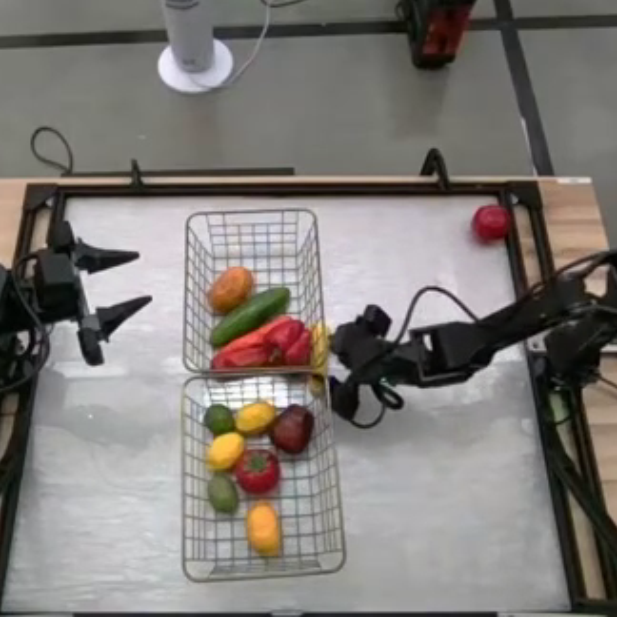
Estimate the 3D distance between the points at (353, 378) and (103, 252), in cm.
41.9
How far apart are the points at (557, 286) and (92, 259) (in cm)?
56.6
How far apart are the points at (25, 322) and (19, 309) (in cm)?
1.8
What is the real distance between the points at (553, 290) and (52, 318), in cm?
59.8
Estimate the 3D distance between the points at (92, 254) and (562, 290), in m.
0.57
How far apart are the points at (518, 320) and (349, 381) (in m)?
0.29
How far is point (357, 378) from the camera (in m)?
0.93
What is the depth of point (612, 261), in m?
0.72
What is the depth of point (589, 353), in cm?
87.1
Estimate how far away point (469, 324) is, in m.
0.80
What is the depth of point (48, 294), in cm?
68.6
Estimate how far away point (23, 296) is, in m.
0.72
